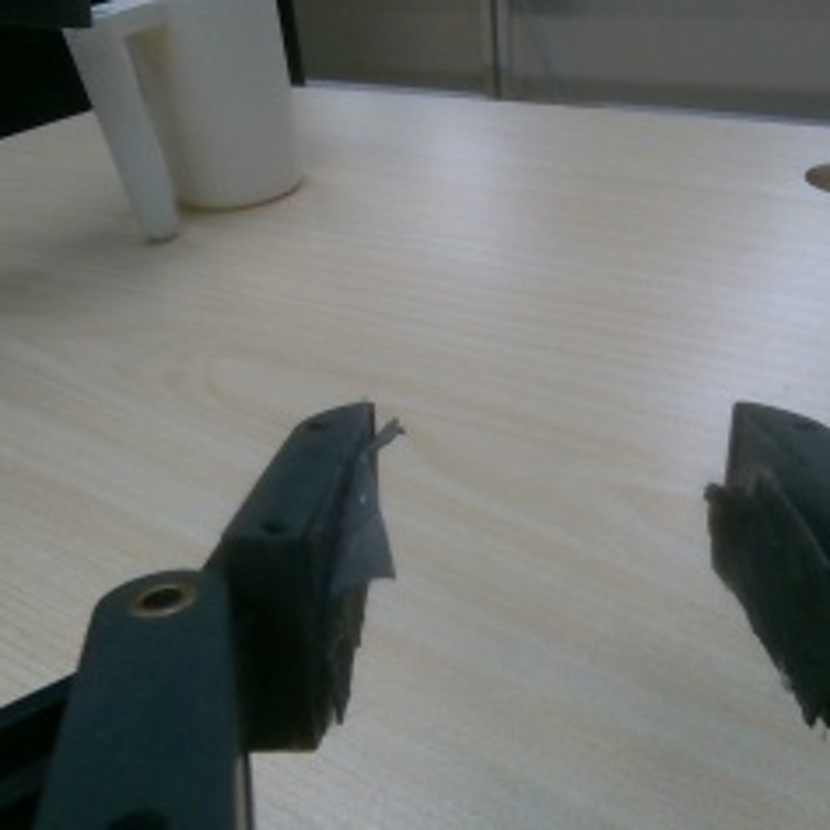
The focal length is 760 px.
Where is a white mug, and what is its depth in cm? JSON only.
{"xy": [180, 61], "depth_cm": 33.9}
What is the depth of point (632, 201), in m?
0.37
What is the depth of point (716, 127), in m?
0.45
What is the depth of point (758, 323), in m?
0.27
